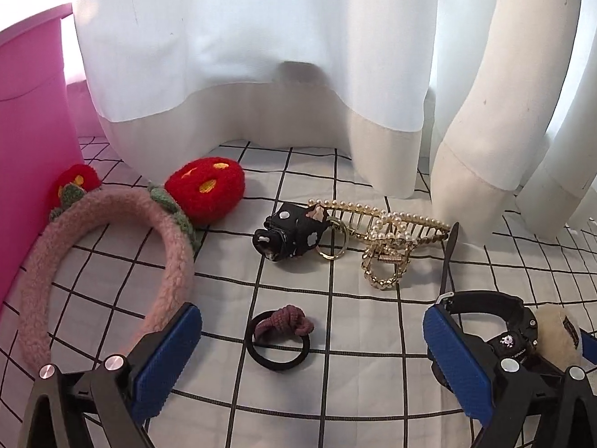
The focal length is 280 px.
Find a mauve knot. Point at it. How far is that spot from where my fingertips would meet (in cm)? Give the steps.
Where the fingertips would meet: pixel (312, 300), depth ≈ 13.1 cm
Mauve knot: pixel (289, 319), depth ≈ 14.8 cm
Ahead = object depth - fingertip depth = 14.8 - 13.1 = 1.7 cm
Right of the fingertips ≈ -1.3 cm
Down from the fingertips ≈ 1.6 cm
Distance = sqrt(ahead^2 + right^2 + down^2) = sqrt(1.7^2 + (-1.3)^2 + 1.6^2) = 2.7 cm
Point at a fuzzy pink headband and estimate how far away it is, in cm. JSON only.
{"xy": [111, 203], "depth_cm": 17.2}
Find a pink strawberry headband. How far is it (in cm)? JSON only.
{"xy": [84, 208], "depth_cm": 15.9}
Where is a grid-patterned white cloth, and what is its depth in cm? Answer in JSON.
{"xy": [359, 427], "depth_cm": 11.7}
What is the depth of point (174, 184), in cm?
17.7
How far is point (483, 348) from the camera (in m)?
0.072
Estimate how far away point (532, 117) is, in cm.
11.7
